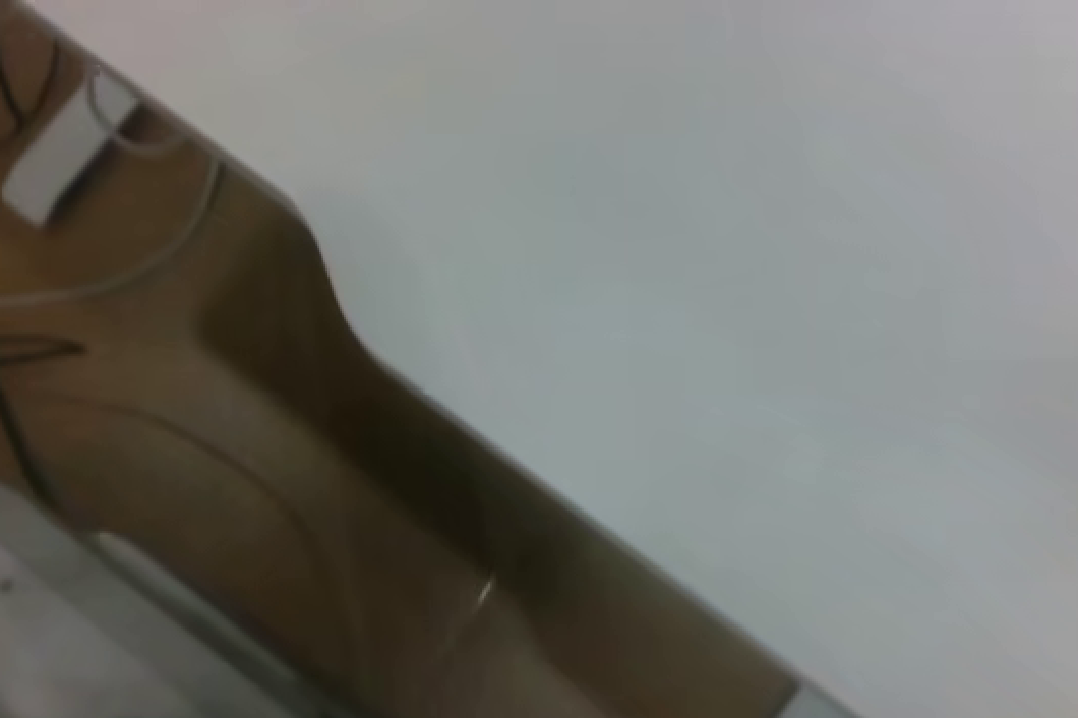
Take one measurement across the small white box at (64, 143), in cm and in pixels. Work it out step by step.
Real size ≈ 6.9 cm
Endpoints: (45, 128), (90, 165)
Size in pixels = √((90 − 45)² + (165 − 128)²) = 58 px
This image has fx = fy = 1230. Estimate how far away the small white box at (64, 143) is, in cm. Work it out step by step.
Distance from the camera = focal length × real size / size in pixels = 1230 × 6.9 / 58 = 146.3 cm
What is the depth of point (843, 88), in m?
0.40
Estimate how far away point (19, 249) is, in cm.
140.6
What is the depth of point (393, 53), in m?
0.42
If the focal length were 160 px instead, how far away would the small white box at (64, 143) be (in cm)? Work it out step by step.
Distance from the camera = focal length × real size / size in pixels = 160 × 6.9 / 58 = 19.0 cm
